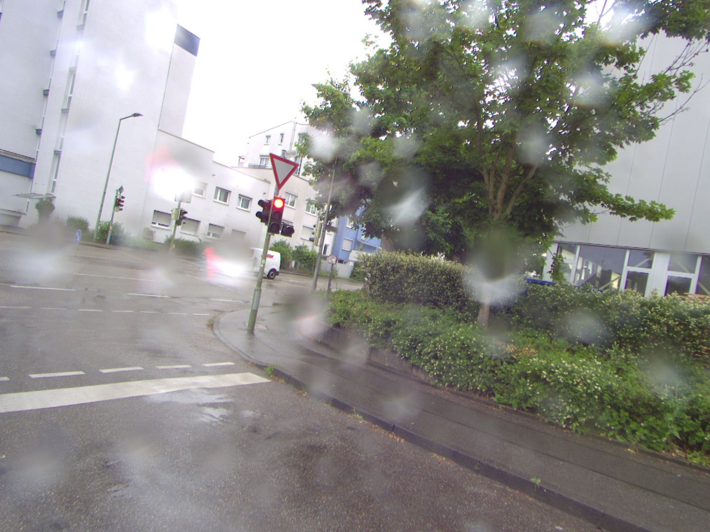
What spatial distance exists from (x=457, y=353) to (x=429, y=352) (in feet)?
1.65

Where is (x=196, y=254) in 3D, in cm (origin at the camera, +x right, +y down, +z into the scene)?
(-1252, -89, 3509)

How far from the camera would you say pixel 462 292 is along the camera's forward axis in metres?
9.10

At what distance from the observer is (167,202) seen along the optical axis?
120 feet

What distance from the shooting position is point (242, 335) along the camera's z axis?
9571 mm

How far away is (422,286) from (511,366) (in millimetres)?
3820

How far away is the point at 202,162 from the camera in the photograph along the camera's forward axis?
38.4 m

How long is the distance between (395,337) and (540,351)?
2480 mm

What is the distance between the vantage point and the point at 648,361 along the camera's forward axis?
642cm

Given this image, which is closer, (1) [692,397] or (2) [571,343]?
(1) [692,397]

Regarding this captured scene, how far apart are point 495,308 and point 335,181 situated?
31.7 feet

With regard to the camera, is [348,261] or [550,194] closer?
[550,194]

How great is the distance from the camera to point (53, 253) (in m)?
20.9

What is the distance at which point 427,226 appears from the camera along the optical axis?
624 inches

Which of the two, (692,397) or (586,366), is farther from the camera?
(586,366)

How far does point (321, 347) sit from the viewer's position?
30.3ft

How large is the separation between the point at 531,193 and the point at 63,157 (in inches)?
1257

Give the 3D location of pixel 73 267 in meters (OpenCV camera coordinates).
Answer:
(-10.98, 0.09, 17.46)

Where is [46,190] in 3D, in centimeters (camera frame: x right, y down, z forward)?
(-2100, -493, 3064)

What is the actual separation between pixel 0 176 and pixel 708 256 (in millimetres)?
40507

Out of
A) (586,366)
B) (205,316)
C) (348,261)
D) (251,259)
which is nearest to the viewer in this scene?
(586,366)

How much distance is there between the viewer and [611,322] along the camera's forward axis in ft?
22.2

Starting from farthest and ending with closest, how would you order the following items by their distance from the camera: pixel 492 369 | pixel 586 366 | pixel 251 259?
pixel 251 259, pixel 492 369, pixel 586 366
